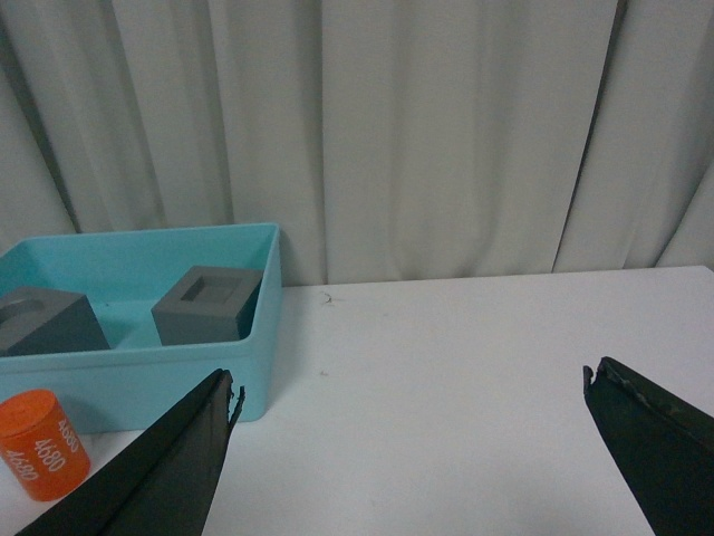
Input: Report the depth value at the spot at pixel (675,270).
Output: 644 mm, roughly.
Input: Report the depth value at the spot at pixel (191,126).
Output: 496 mm, roughly.
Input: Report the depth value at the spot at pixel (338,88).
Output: 473 mm, roughly.
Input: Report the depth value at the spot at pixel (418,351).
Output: 509 mm, roughly.
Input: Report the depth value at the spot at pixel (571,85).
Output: 487 mm, roughly.
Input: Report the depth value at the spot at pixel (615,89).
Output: 488 mm, roughly.
